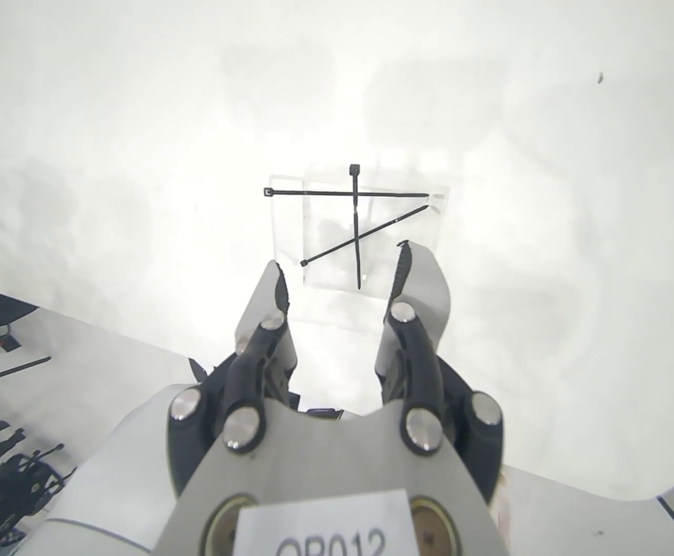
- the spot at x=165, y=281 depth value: 9.1 in.
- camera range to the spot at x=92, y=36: 6.2 in.
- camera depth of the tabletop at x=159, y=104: 6.5 in.
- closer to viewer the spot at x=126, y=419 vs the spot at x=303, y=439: The spot at x=303, y=439.
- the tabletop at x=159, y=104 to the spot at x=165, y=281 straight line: 6.0 in.
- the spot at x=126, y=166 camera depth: 7.6 in.
